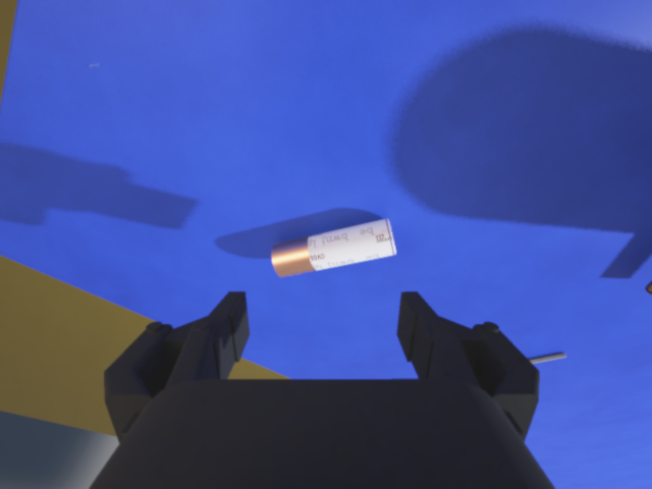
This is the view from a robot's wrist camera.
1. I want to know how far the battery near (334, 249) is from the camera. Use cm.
15.1cm.
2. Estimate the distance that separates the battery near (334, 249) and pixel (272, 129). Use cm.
6.8cm.
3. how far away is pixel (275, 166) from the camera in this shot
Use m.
0.141m.
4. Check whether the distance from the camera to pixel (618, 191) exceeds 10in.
No.
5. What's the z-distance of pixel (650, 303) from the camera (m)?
0.203m.
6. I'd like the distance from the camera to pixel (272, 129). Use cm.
12.9cm.
